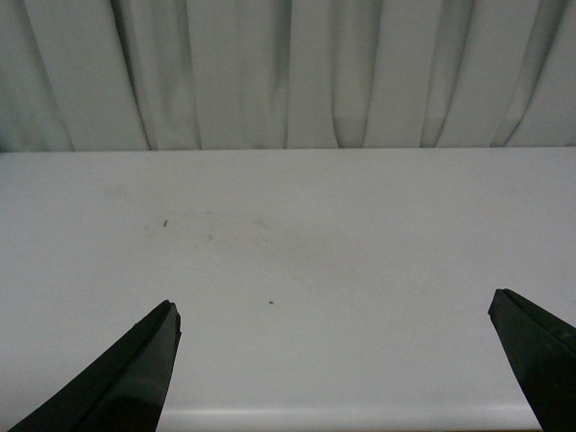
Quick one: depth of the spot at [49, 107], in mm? 609 millimetres
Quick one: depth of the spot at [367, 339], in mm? 365 millimetres
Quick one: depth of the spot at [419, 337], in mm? 366 millimetres
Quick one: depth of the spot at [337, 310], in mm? 394 millimetres
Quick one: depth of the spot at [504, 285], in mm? 427 millimetres
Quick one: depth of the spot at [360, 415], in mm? 315 millimetres
